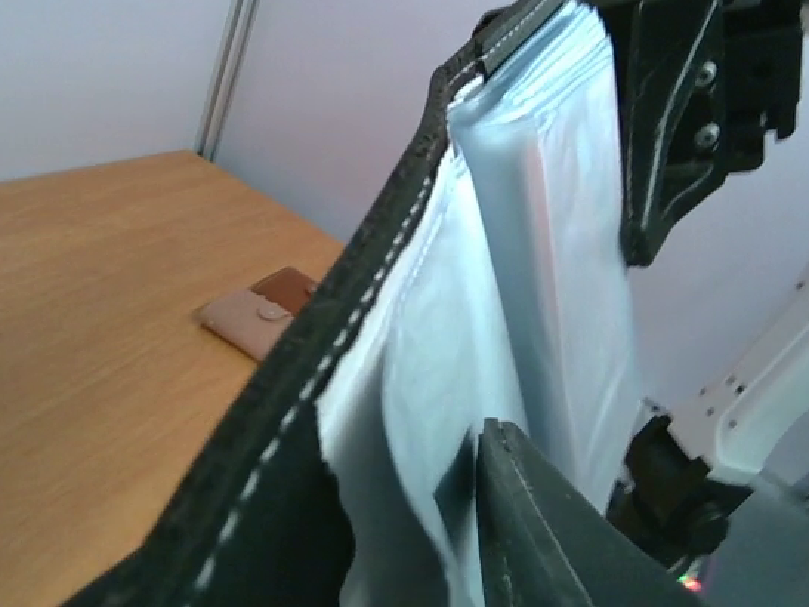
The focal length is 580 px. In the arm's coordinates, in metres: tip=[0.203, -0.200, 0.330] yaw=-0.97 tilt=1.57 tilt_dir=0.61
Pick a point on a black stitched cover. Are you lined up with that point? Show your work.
Black stitched cover: pixel (266, 524)
Where the gripper would land, going straight down: (392, 452)
Offset right in the picture ≈ -0.019 m
Offset up in the picture ≈ -0.031 m
Picture right, in the arm's axes = (cos(yaw), sin(yaw)) = (cos(-0.97), sin(-0.97)) = (0.565, -0.825)
Picture up, in the arm's axes = (-sin(yaw), cos(yaw)) = (0.825, 0.565)
Move = offset right × picture right + offset up × picture up = -0.019 × (0.565, -0.825) + (-0.031) × (0.825, 0.565) = (-0.036, -0.002) m
New position = tip + move = (0.203, -0.200) + (-0.036, -0.002) = (0.167, -0.202) m
Length of the move = √((-0.036)² + (-0.002)²) = 0.036 m
Lined up (within 0.02 m)? 0.036 ≥ 0.02, so no
